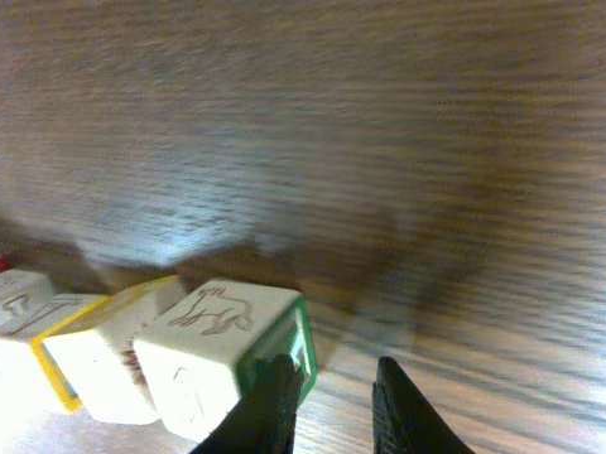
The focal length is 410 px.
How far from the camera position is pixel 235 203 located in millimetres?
108

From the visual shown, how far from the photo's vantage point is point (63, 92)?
125mm

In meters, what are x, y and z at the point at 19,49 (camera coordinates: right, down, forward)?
(-0.085, -0.053, 0.128)

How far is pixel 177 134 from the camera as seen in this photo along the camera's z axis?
10.9 cm

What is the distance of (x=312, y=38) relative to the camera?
8.1cm

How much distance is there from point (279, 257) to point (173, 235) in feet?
0.122

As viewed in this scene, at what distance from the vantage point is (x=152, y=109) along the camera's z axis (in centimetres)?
11.0

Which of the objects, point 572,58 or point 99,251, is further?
point 99,251

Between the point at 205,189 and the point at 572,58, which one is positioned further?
the point at 205,189

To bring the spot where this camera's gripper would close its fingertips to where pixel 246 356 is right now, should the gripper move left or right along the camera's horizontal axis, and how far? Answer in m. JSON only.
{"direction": "left", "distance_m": 0.018}

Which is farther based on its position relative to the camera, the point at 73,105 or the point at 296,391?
the point at 73,105

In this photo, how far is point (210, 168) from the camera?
4.24 inches

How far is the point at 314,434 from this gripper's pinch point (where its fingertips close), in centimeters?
4.6

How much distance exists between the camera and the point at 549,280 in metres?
0.075

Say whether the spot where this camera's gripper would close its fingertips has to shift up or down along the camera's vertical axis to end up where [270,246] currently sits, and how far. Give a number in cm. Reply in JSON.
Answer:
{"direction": "up", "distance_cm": 2.9}

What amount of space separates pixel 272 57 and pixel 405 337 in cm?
7.1

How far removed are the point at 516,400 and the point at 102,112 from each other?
0.430 feet

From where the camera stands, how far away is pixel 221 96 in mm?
97

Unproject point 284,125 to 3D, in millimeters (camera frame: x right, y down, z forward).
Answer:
(-4, -23, 92)

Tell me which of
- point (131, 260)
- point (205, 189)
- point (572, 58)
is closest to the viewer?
point (572, 58)

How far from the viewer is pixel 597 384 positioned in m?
0.078

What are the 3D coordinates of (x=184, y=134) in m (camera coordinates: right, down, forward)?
(-0.030, -0.024, 0.108)

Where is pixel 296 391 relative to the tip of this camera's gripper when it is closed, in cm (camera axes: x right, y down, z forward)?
(-0.8, 0.1, -0.6)

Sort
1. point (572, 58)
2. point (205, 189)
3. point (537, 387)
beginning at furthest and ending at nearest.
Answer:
point (205, 189), point (537, 387), point (572, 58)

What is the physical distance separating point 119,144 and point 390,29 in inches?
3.36

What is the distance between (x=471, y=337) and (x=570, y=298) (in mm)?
22

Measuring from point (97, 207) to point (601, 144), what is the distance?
5.46 inches
